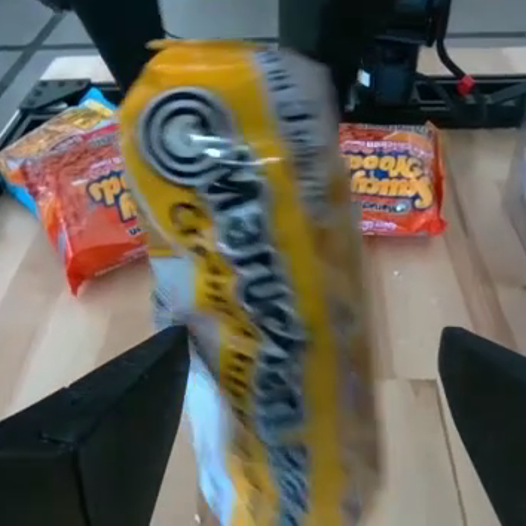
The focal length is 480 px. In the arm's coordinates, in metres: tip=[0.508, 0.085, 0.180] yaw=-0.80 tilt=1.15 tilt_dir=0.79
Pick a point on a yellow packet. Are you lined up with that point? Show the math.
Yellow packet: pixel (244, 274)
Where the gripper would land if lowered straight down: (316, 346)
Offset right in the image ≈ -0.013 m
Offset up in the image ≈ -0.005 m, after correcting for the viewing angle (in raw pixels, the point is above the landing spot)
Image right, in the arm's axes = (cos(yaw), sin(yaw)) = (cos(-0.80), sin(-0.80)) = (0.697, -0.717)
Image up, in the arm's axes = (-sin(yaw), cos(yaw)) = (0.717, 0.697)
Move = offset right * image right + offset up * image up = -0.013 * (0.697, -0.717) + (-0.005) * (0.717, 0.697) = (-0.013, 0.006) m
Target = tip + move = (0.508, 0.085) + (-0.013, 0.006) = (0.495, 0.091) m
Length of the move = sqrt((-0.013)^2 + 0.006^2) = 0.014 m
Lined up (within 0.02 m)? 0.014 < 0.02, so yes
